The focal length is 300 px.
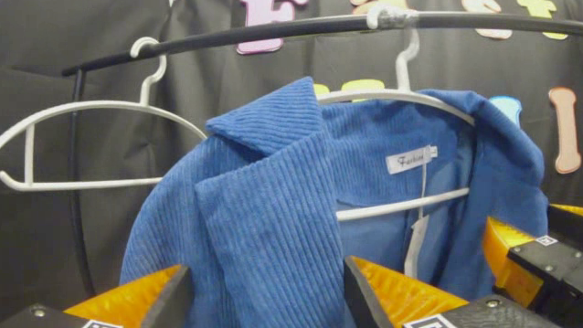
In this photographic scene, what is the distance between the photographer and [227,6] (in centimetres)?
105.1

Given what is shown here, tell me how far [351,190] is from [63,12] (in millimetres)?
1099

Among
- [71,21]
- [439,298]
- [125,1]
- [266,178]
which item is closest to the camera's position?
[439,298]

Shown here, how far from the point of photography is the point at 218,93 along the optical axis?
3.318 feet

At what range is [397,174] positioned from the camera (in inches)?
9.43

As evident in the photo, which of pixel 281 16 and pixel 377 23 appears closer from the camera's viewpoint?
pixel 377 23

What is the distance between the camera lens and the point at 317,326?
133 millimetres

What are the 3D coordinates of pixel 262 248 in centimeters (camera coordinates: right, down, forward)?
(-1.3, 4.6, 13.5)

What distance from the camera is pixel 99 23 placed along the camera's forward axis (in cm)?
79.2

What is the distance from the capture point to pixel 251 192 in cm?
14.2

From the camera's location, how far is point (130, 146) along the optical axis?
0.977 m

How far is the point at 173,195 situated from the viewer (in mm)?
151

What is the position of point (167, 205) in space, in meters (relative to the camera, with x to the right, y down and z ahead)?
(-0.067, 0.028, 0.150)

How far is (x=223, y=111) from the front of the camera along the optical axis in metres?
1.001

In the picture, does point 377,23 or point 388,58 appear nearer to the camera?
point 377,23

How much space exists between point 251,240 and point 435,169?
0.196 meters

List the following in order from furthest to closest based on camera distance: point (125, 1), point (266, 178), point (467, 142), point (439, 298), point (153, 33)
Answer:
point (153, 33), point (125, 1), point (467, 142), point (266, 178), point (439, 298)

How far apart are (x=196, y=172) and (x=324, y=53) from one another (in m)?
0.901

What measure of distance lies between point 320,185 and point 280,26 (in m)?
0.198

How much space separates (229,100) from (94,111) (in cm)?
49.8

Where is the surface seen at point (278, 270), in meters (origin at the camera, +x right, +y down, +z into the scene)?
(-0.005, 0.060, 0.134)

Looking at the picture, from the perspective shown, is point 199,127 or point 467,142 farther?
point 199,127

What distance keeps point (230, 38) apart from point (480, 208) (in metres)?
0.324
